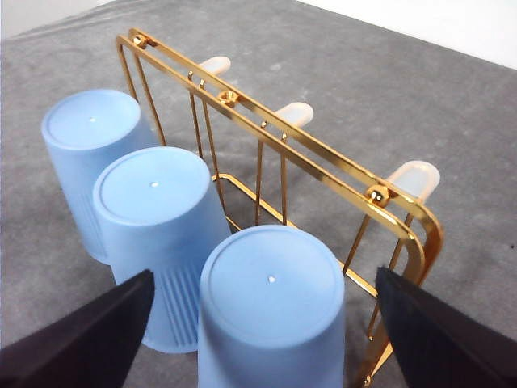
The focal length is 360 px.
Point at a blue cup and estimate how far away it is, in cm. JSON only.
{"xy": [271, 310], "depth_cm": 13.3}
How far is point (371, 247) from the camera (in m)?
0.320
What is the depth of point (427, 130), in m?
0.420
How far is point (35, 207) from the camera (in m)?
0.372
